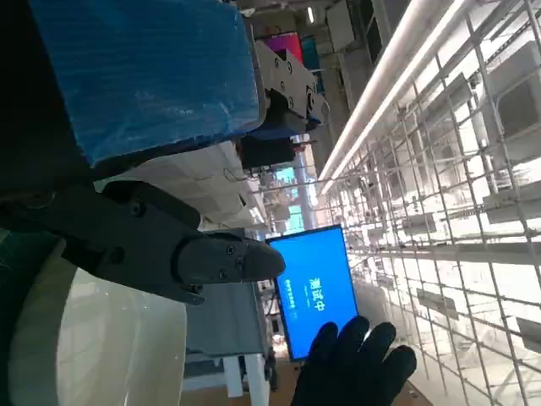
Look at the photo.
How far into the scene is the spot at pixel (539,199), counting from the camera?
Maybe 2.81 meters.

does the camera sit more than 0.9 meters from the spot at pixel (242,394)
yep

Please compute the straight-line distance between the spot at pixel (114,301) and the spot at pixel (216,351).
Looks like 1.01 meters.

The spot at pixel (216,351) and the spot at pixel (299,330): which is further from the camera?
The farther one is the spot at pixel (299,330).

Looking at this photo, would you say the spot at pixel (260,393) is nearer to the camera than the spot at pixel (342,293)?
yep

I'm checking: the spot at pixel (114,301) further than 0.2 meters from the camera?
yep

